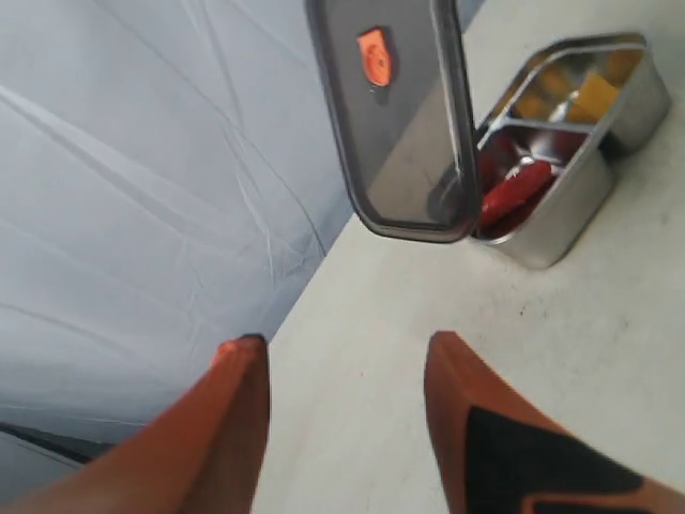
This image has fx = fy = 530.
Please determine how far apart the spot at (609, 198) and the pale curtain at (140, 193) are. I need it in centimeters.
56.0 cm
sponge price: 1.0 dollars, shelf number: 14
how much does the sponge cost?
1.0 dollars
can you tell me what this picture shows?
two orange and black gripper fingers point over a pale tabletop towards an open metal container with a red item and a yellow one in it, with a grey see-through lid beside it and pale grey fabric behind.
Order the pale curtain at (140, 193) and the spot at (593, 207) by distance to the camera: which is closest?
the spot at (593, 207)
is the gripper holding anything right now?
no, its fingers are open and there's nothing between them.
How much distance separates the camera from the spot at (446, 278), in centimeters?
54.8 cm
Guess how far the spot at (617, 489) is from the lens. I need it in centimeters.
6.2 cm
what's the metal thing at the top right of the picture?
a divided metal container
